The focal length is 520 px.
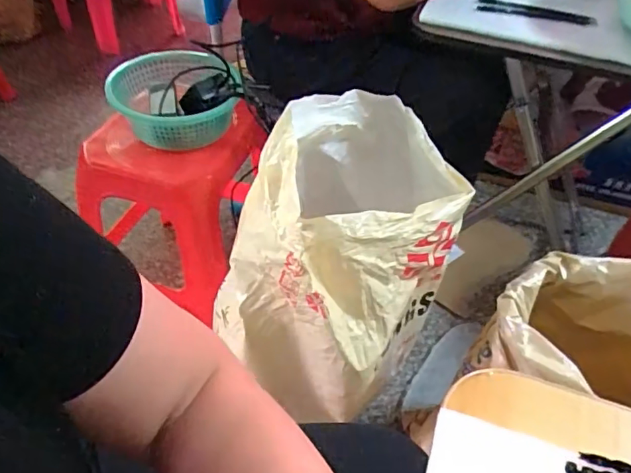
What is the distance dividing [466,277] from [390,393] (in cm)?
68.7

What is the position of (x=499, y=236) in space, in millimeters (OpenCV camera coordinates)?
(575, -1, 1620)

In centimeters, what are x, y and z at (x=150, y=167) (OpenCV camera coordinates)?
(-30.2, -12.5, 94.5)

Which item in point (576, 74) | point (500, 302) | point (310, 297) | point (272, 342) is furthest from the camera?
point (576, 74)

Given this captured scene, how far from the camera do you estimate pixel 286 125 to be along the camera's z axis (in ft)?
2.256

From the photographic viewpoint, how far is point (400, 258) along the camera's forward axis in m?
0.685

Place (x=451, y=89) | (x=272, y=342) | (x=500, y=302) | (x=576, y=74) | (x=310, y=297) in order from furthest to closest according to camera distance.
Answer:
(x=576, y=74) > (x=451, y=89) > (x=272, y=342) > (x=500, y=302) > (x=310, y=297)

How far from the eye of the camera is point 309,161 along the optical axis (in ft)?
2.836

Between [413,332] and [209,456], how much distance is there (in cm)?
63.4

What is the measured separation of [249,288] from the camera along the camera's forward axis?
71.4cm

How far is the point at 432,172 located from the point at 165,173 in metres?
0.474

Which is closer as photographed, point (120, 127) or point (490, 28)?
point (490, 28)

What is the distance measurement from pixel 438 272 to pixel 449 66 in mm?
344

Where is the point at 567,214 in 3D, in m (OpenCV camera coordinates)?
(0.738, -0.063, 1.515)

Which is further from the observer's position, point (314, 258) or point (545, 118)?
point (545, 118)

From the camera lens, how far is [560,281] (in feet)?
2.402

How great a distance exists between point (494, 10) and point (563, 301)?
0.484 metres

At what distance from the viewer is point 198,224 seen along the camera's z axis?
3.194 ft

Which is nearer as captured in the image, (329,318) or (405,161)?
(329,318)

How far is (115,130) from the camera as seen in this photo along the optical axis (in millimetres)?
964

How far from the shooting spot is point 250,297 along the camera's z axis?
0.714 m

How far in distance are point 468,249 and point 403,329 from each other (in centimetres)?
89.5

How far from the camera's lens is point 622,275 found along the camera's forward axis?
0.737 metres
